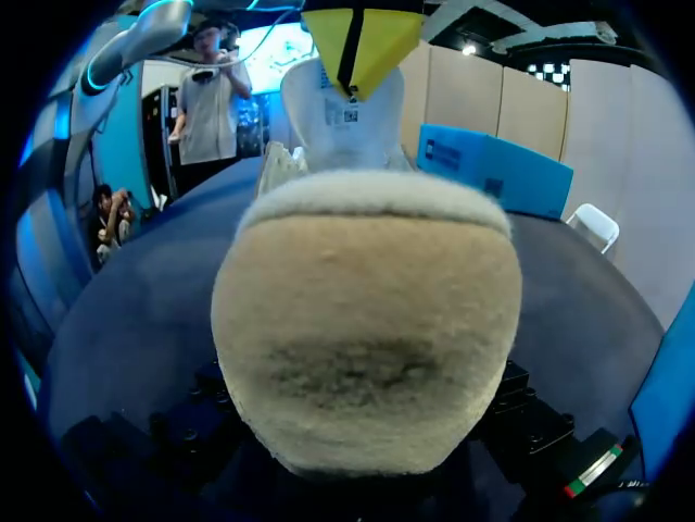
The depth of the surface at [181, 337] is 5.1 inches.
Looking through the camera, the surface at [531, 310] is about 6.8 inches away.
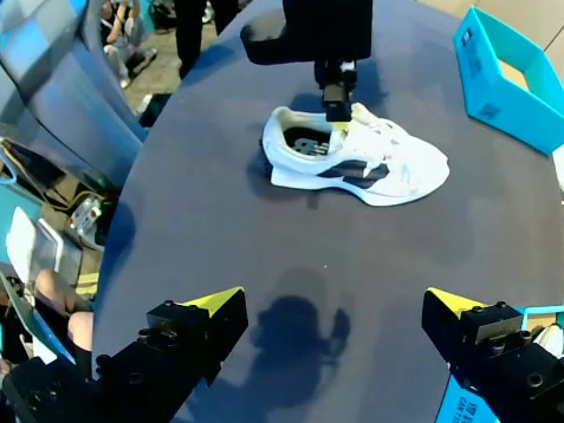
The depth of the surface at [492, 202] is 13.6 inches.
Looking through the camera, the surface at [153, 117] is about 39.0 inches away.
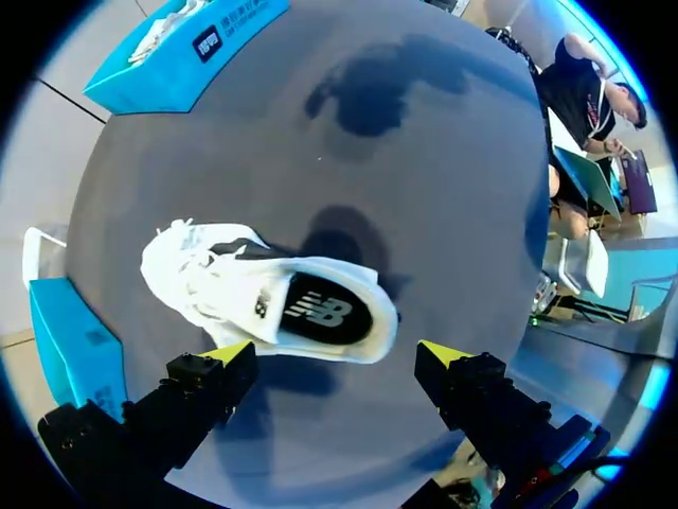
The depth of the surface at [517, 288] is 10.5 inches.
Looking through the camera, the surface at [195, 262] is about 6.9 inches away.
